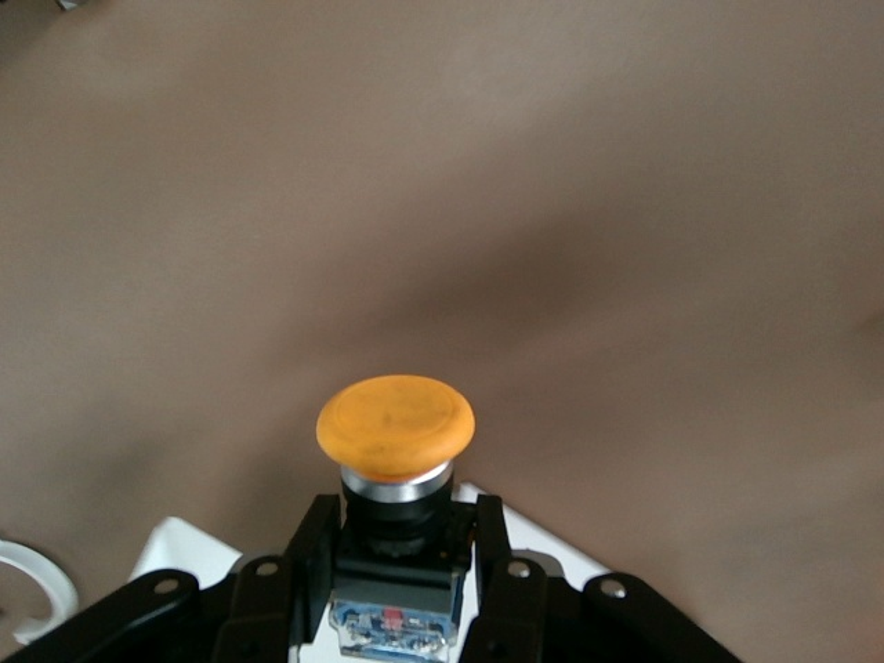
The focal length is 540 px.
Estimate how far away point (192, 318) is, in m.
0.552
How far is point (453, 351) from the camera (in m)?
0.527
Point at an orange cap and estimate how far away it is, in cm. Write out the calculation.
Location: (391, 427)
Endpoints: (324, 450), (467, 402)
Size in the image = sqrt((467 - 324)^2 + (450 - 402)^2) = 151 px
Actual size ≈ 3.8 cm
Depth = focal length * actual size / size in the image = 540 * 3.8 / 151 = 13.6 cm
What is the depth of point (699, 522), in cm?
56.9
